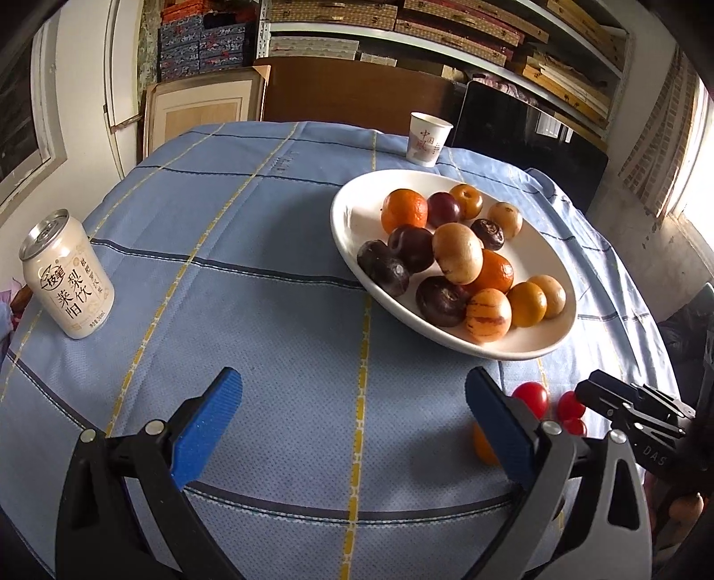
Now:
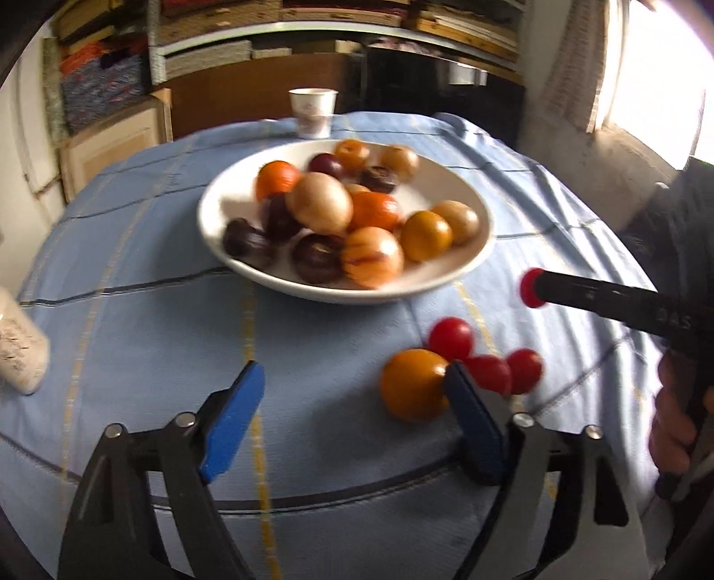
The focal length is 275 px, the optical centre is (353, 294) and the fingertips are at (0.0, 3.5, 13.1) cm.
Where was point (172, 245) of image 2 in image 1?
[280, 236]
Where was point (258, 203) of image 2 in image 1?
[386, 226]
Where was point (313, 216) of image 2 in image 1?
[456, 267]
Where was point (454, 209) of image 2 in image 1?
[551, 286]
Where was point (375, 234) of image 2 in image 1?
[500, 298]
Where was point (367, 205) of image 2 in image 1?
[491, 265]
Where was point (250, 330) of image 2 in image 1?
[366, 352]
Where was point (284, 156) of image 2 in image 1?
[409, 184]
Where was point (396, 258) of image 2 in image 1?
[509, 323]
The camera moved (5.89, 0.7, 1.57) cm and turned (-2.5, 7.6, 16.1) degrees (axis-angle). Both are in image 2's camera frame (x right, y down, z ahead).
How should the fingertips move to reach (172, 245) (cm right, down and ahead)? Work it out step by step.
In image 1: (280, 236)
Lens distortion: too large to triangulate
Depth by eye ≈ 21.4 cm
Right of the camera ≈ -16.8 cm
Down from the camera ≈ -4.6 cm
Offset = (right, down, depth) - fingertips = (-16.8, -4.6, 21.4) - (0.0, 3.5, 13.1) = (-16.8, -8.1, 8.3) cm
Would the fingertips close on that exact spot? no
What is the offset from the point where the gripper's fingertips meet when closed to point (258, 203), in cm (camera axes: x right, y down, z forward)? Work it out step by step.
In image 1: (386, 226)
Lens distortion: too large to triangulate
Depth by eye ≈ 21.8 cm
Right of the camera ≈ -8.1 cm
Down from the camera ≈ -7.8 cm
Offset = (right, down, depth) - fingertips = (-8.1, -7.8, 21.8) - (0.0, 3.5, 13.1) = (-8.1, -11.3, 8.7) cm
Would the fingertips close on that exact spot? no
